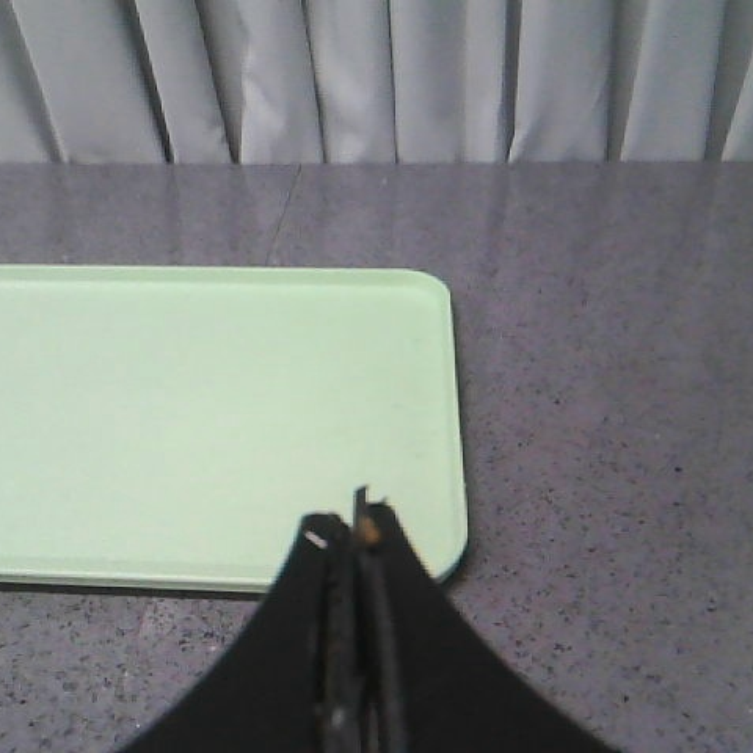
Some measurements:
If the hand keeps moving straight where it points, how far until the fingertips are level with the light-green tray at x=138, y=414?
Answer: About 28.2 cm.
In order to align with the light-green tray at x=138, y=414, should the arm translate left or right?
Answer: Left.
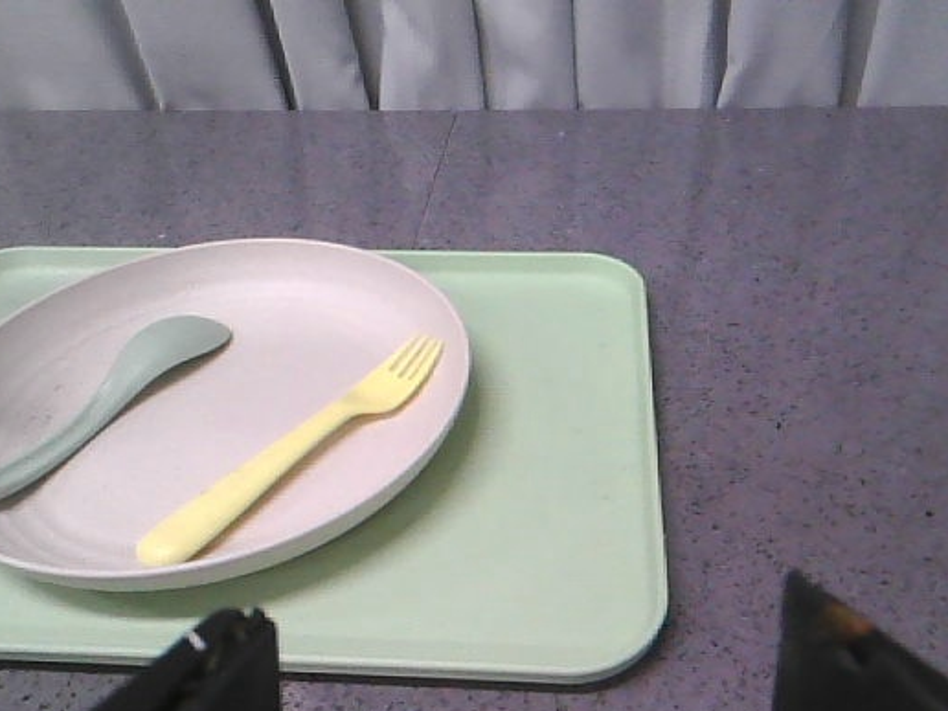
If the hand keeps moving straight where it points, how far until the fingertips are level with the tray at x=546, y=533?
Answer: About 21.4 cm.
In order to align with the plate at x=199, y=414, should the arm translate left or right?
Answer: Left.
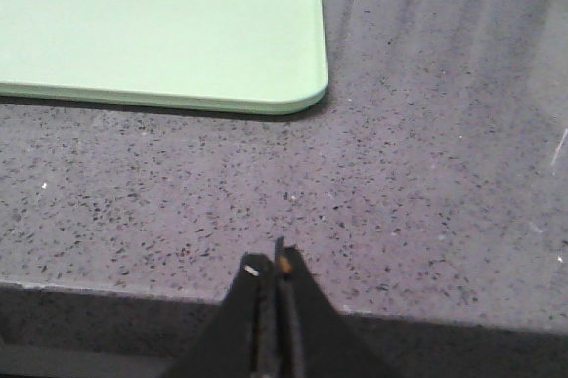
If the hand keeps moving straight where it points, how far until the fingertips are level with the flat rectangular light-green tray at x=141, y=32?
Answer: About 28.9 cm.
In order to align with the flat rectangular light-green tray at x=141, y=32, should the arm translate left or right?
Answer: Left.
